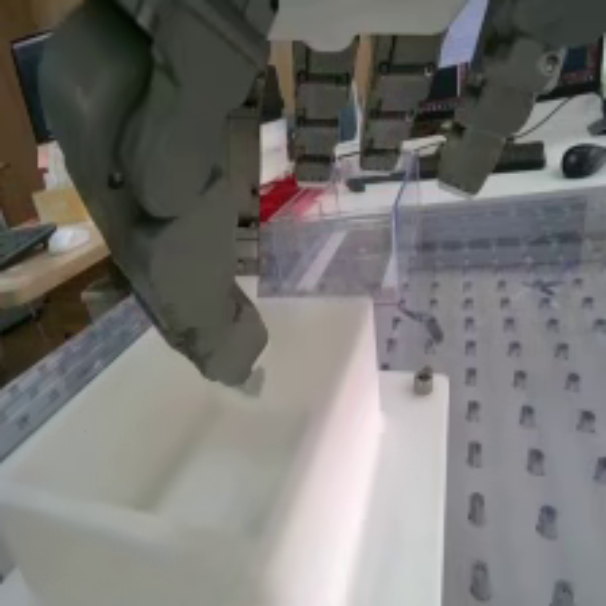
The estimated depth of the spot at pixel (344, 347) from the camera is 15.2 centimetres.
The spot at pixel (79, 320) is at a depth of 249.8 centimetres.
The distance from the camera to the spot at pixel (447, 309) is 27.0 centimetres.
